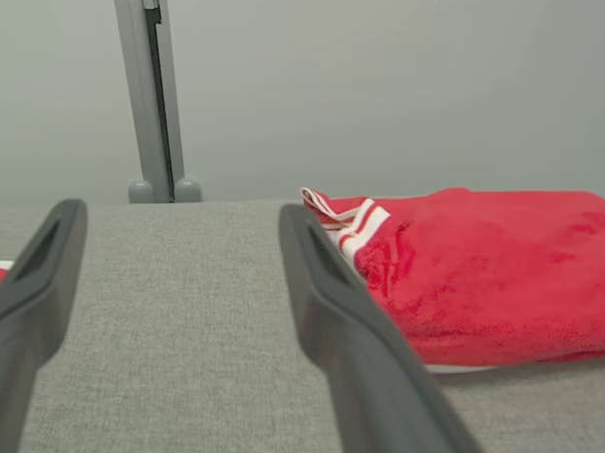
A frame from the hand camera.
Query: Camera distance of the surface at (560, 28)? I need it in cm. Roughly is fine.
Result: Roughly 64cm from the viewpoint.
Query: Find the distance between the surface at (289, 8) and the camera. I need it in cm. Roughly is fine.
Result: Its depth is about 59cm.
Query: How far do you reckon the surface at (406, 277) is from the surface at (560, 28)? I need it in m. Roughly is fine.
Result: roughly 0.52m
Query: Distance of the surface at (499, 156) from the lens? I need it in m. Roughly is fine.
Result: Maybe 0.72m.
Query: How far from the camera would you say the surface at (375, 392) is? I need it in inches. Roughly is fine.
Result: That's 3in.
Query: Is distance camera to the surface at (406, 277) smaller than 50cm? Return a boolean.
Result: True
